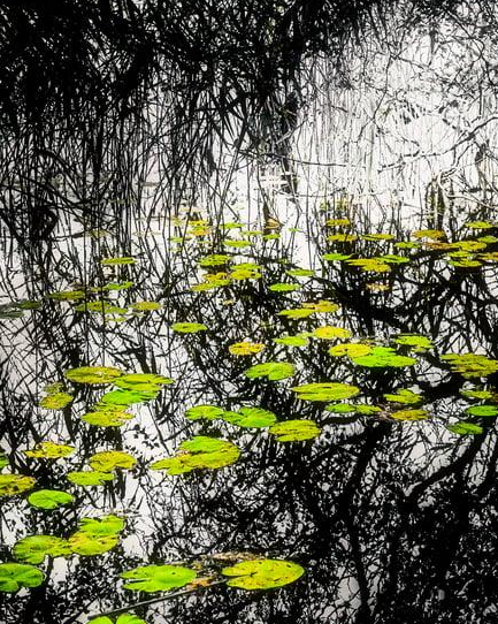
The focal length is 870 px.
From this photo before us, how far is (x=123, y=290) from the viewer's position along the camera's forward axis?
337 cm

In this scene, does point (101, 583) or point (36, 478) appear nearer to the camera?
point (101, 583)

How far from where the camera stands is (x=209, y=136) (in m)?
4.00

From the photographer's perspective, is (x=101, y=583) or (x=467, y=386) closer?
(x=101, y=583)

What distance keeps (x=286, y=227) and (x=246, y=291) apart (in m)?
1.36

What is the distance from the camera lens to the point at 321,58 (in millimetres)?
4534

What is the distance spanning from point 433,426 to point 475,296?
1.24 meters

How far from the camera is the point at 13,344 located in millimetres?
2744

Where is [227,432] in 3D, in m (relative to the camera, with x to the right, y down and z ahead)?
(-0.05, 0.29, 2.07)

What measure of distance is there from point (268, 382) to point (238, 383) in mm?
83

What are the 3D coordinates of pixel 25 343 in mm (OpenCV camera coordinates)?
(-710, 101, 2771)

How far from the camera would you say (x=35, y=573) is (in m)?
1.48

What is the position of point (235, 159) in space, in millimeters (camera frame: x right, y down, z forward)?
(-65, -713, 4054)

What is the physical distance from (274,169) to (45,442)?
3954mm

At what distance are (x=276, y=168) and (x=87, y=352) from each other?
3.31 meters

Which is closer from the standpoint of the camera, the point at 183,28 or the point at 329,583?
the point at 329,583

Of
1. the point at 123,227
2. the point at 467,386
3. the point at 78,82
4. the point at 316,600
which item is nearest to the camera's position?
the point at 316,600

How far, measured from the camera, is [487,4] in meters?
4.31

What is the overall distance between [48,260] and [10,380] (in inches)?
52.1

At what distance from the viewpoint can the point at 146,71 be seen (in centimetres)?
362

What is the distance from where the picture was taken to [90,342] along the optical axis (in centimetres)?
274

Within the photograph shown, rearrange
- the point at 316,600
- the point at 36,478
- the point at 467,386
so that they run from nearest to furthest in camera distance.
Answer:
the point at 316,600
the point at 36,478
the point at 467,386

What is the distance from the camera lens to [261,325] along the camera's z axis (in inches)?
114
